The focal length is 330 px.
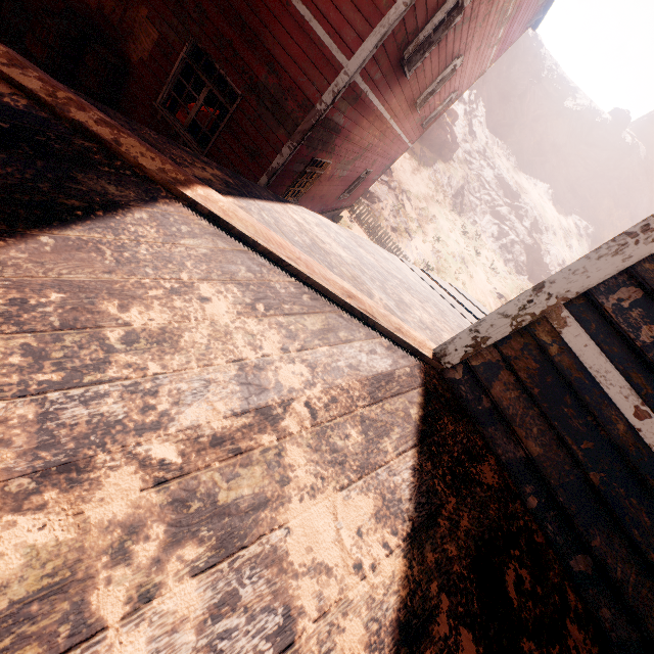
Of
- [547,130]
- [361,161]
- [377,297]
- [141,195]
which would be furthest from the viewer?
[547,130]

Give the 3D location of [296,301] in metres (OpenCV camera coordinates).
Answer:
(-0.18, -0.15, 1.92)

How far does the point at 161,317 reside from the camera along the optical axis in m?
1.39

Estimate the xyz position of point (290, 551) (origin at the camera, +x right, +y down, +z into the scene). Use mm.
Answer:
(-128, 791, 1153)

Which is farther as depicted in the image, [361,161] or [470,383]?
[361,161]

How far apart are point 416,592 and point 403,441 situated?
63cm

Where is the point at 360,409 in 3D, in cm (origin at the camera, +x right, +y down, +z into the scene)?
(18, 43, 172)

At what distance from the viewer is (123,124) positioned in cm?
213

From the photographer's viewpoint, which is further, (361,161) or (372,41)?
(361,161)

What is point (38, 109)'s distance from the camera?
166 cm

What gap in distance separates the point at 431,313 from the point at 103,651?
342 cm

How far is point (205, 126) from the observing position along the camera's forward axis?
6715 mm

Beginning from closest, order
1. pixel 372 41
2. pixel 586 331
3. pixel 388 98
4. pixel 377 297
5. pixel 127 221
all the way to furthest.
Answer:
pixel 127 221
pixel 586 331
pixel 377 297
pixel 372 41
pixel 388 98

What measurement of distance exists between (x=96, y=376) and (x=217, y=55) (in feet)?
24.0

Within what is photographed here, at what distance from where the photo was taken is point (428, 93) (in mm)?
10492

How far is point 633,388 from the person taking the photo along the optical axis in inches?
69.2

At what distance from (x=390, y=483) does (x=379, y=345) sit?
33.3 inches

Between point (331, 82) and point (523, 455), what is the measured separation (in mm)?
6343

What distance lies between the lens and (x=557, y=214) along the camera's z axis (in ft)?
148

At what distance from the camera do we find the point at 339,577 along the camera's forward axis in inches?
46.8

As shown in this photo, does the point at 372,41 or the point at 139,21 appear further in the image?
the point at 139,21

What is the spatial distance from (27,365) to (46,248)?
0.51 meters

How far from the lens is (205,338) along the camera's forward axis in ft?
4.77
